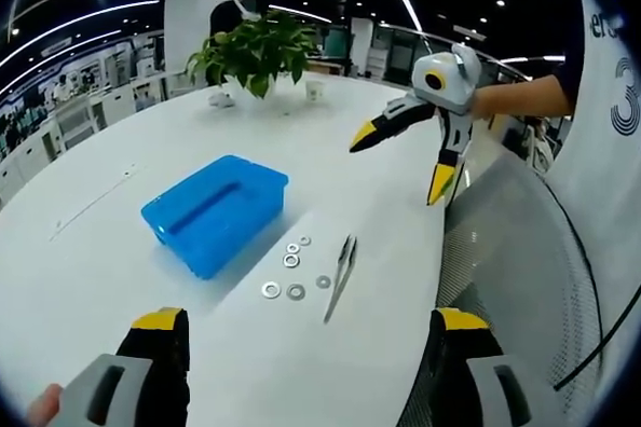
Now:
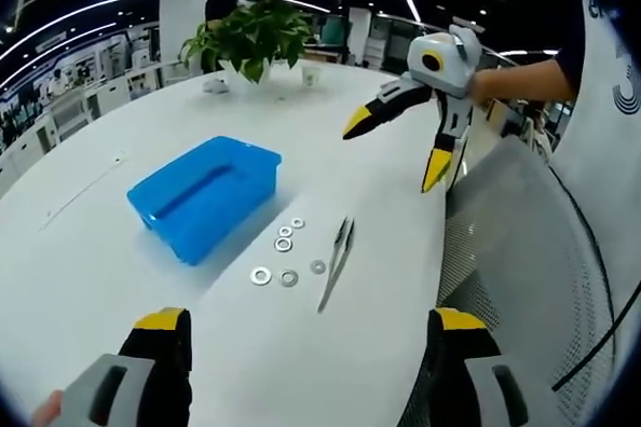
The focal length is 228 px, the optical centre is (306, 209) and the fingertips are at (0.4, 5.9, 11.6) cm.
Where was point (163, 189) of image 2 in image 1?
[175, 206]
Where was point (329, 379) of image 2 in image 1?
[333, 384]
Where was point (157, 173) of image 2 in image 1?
[169, 191]
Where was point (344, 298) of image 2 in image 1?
[348, 310]
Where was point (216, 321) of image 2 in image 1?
[227, 331]
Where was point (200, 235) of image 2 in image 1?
[212, 251]
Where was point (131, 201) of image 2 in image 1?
[144, 217]
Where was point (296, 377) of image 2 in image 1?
[303, 383]
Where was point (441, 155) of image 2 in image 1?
[445, 170]
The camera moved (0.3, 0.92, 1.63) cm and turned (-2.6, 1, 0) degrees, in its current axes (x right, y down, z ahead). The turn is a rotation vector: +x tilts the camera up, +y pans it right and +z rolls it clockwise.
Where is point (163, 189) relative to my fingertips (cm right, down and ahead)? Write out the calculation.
Match in image 1: (175, 206)
Lens distortion: too large to triangulate
Depth by eye ~ 25.5 cm
Right of the camera ~ -18.8 cm
Down from the camera ~ -2.7 cm
From the fingertips = (right, down, depth) - fingertips = (-18.8, -2.7, 25.5) - (0.4, 5.9, 11.6) = (-19.2, -8.6, 13.9) cm
Between the fingers? no
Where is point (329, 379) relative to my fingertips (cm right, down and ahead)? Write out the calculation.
Match in image 1: (333, 384)
Lens distortion: too large to triangulate
Depth by eye ~ 14.4 cm
Right of the camera ~ 1.8 cm
Down from the camera ~ 13.5 cm
From the fingertips = (right, down, depth) - fingertips = (1.8, 13.5, 14.4) - (0.4, 5.9, 11.6) = (1.4, 7.6, 2.8) cm
Between the fingers? no
